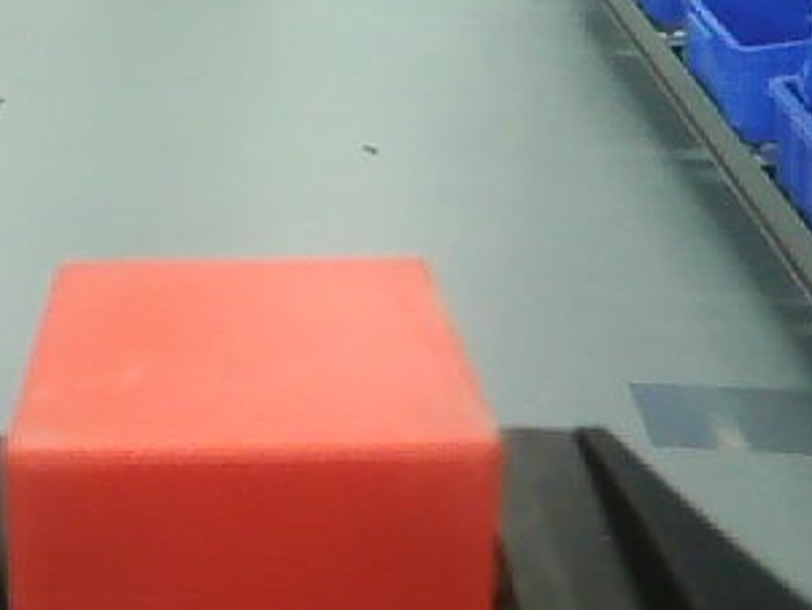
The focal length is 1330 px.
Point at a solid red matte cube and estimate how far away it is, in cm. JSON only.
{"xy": [252, 449], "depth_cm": 8.7}
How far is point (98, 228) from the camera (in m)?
2.17
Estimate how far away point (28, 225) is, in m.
2.17
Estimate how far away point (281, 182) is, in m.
2.31
